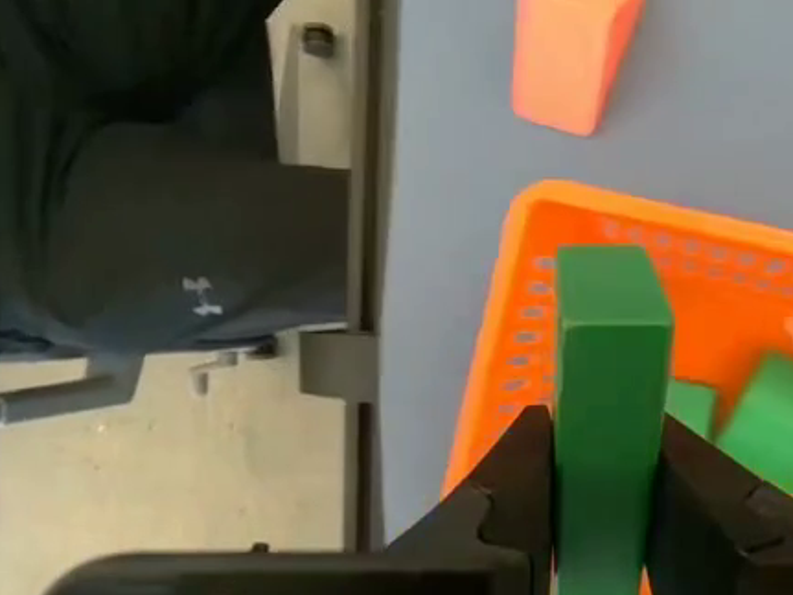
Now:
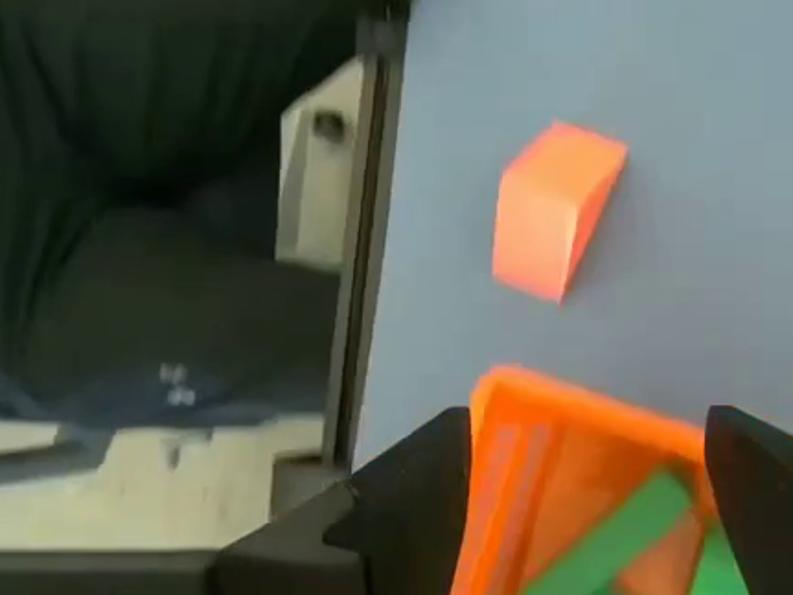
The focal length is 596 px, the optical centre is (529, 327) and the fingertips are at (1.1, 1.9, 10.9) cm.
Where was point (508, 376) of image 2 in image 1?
[549, 191]
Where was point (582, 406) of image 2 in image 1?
[628, 217]
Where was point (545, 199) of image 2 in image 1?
[571, 5]
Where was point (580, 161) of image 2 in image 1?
out of view
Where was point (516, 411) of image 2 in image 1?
[557, 232]
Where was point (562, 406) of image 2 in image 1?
[607, 217]
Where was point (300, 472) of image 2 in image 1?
[326, 342]
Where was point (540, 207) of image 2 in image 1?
[565, 20]
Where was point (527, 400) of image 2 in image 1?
[571, 216]
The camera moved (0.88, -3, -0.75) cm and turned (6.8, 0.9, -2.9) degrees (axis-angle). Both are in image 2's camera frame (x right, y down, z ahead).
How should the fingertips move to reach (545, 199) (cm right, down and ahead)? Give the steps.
Same point in image 1: (571, 5)
Lens distortion: small
With the camera's turn undone = (571, 5) rotated by (-6.8, -0.9, 2.9) degrees = (573, 94)
Shift in y = 94 - 199 = -105 px
Pixels from centre = 94 - 327 = -233 px
Depth = (focal length * move down - pixels from centre * move ahead) / shift = (596 * (-3) - (-233) * (-0.75)) / (-105) = (-1788 - 174.75) / (-105) = -1962.75 / (-105) = 18.7 cm
Right of the camera = (x - centre x) * depth / focal length = (545 - 529) * 18.7 / 596 = 0.5 cm
Down from the camera = (y - centre y) * depth / focal length = (199 - 327) * 18.7 / 596 = -4.0 cm
Offset = (right, down, depth) - fingertips = (0.5, -4.0, 18.7) - (1.1, 1.9, 10.9) = (-0.6, -5.9, 7.8) cm
Would the fingertips close on that exact spot? no
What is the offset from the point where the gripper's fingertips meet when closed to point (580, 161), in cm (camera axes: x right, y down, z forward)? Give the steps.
Same point in image 1: out of view, so can't triangulate
Estimated depth: about 19.5 cm
Right of the camera = (x - centre x) * depth / focal length = (580 - 529) * 19.5 / 596 = 1.7 cm
Down from the camera = (y - centre y) * depth / focal length = (161 - 327) * 19.5 / 596 = -5.4 cm
Offset = (right, down, depth) - fingertips = (1.7, -5.4, 19.5) - (1.1, 1.9, 10.9) = (0.6, -7.3, 8.6) cm
Would the fingertips close on that exact spot? no
